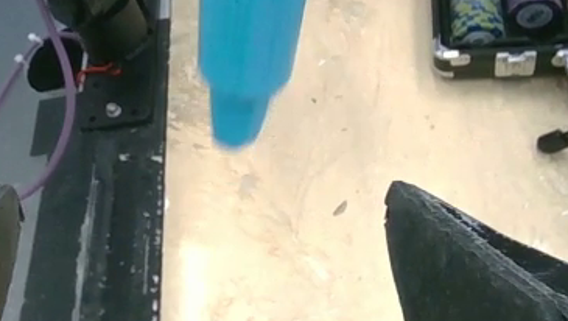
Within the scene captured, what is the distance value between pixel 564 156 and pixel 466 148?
0.220ft

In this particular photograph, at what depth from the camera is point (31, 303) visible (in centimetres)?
51.4

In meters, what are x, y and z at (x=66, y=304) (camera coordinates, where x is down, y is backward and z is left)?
(0.110, -0.507, 0.167)

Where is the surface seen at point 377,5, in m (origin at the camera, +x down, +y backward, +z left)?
(-0.143, -0.630, -0.084)

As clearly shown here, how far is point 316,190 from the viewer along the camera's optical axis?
53.5cm

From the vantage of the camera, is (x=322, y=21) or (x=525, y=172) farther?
(x=322, y=21)

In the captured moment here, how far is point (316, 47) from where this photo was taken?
0.616 m

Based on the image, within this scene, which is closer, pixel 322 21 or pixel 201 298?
pixel 201 298

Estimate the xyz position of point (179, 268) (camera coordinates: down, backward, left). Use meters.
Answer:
(0.082, -0.518, 0.081)

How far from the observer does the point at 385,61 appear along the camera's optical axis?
592 millimetres

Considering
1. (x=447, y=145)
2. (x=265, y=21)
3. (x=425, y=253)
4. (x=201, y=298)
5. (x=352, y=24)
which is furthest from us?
(x=352, y=24)

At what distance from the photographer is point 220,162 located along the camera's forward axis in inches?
22.27

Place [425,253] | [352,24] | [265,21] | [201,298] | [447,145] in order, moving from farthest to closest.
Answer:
1. [352,24]
2. [447,145]
3. [201,298]
4. [265,21]
5. [425,253]

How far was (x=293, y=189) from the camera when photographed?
54.0 centimetres

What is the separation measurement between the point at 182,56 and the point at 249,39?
45.6 centimetres

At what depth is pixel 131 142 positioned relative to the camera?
58.7 centimetres

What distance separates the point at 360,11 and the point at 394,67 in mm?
76

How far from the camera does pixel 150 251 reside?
0.527 m

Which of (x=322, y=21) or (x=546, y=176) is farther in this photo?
(x=322, y=21)

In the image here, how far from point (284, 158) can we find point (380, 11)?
0.573 feet

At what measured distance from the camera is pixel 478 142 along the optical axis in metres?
0.534

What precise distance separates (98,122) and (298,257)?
225mm

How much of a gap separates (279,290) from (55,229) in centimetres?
19.5
